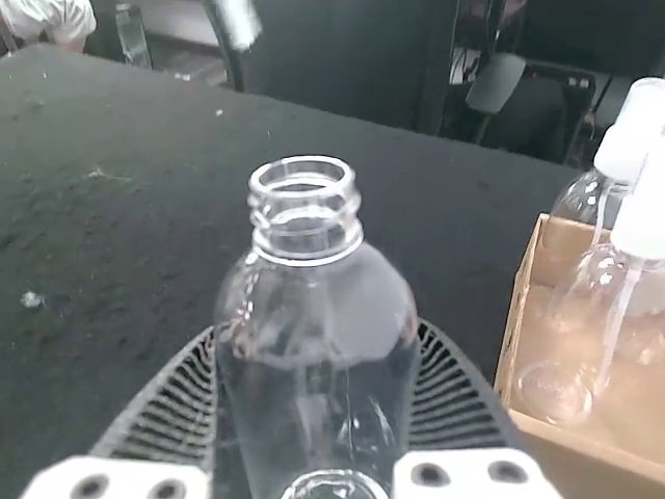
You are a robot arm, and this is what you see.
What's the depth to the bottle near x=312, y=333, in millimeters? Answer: 99
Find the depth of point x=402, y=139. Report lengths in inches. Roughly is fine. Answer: 16
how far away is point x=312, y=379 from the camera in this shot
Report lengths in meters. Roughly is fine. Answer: 0.10
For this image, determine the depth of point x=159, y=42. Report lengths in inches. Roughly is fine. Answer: 81
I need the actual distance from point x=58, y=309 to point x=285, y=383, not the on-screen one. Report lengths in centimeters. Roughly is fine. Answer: 24
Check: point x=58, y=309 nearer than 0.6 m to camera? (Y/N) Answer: Y.
